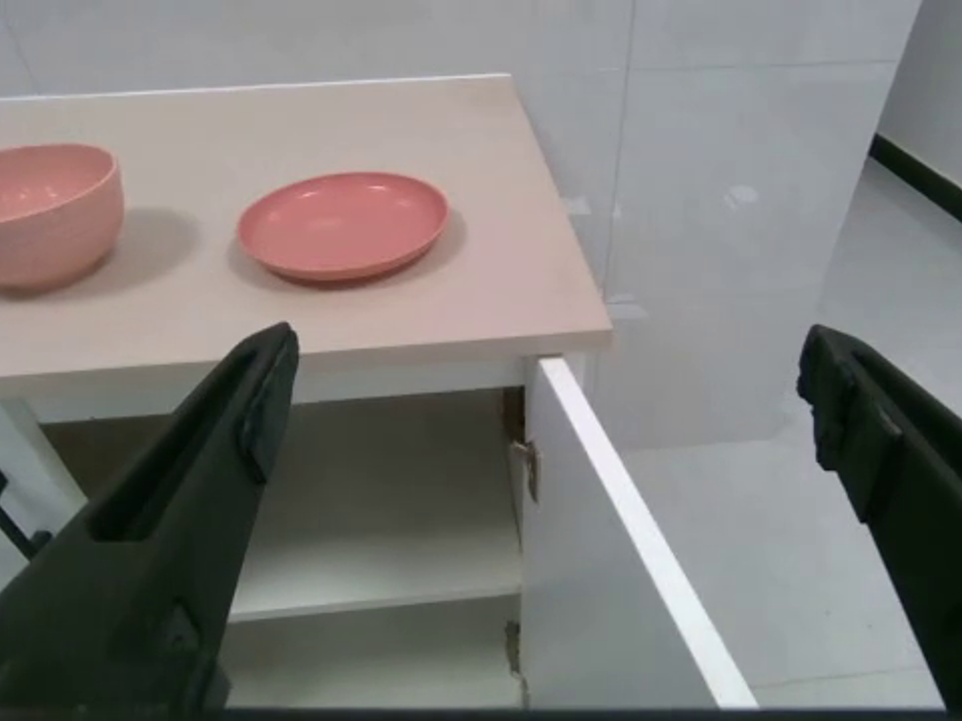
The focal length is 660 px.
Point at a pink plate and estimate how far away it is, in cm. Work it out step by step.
Position in the image: (343, 227)
Edges: (239, 235), (445, 218)
Size in pixels = √((445 - 239)² + (235 - 218)²) = 207 px
Physical size ≈ 16.1 cm
Distance from the camera = focal length × physical size / size in pixels = 660 × 16.1 / 207 = 51.3 cm
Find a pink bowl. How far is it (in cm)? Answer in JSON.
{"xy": [41, 213], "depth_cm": 42.8}
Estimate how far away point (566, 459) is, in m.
0.43
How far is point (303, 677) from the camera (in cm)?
89.5
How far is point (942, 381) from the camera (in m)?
1.43
